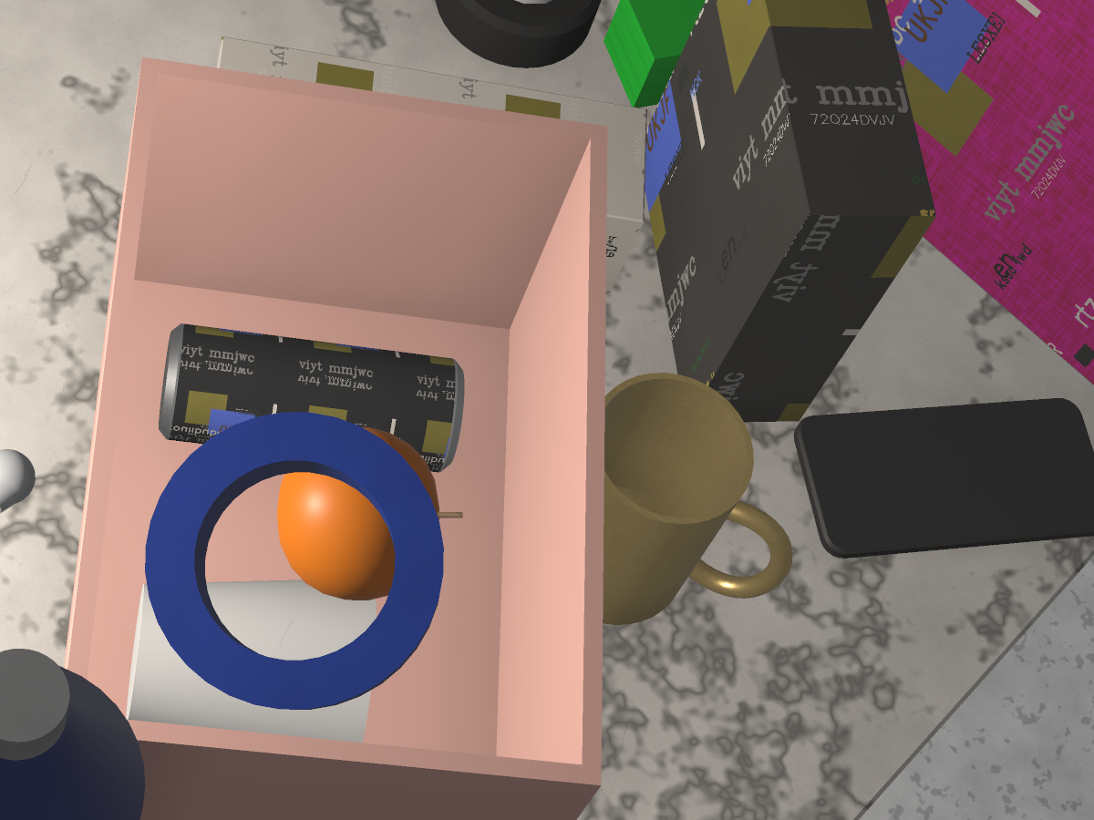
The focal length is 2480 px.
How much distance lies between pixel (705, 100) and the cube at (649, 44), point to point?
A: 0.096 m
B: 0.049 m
A: 0.096 m
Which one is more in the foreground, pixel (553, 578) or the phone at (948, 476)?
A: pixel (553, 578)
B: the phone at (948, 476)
A: pixel (553, 578)
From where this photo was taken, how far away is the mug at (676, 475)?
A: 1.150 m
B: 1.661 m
A: 1.150 m
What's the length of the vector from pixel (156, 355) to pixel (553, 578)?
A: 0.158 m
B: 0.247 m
B: 0.247 m
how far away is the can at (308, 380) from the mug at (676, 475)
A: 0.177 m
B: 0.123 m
A: 0.177 m
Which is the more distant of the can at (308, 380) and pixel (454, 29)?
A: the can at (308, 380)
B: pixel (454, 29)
B: pixel (454, 29)
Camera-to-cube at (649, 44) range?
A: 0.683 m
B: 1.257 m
B: 1.257 m
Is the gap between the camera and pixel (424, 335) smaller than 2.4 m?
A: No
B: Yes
B: Yes
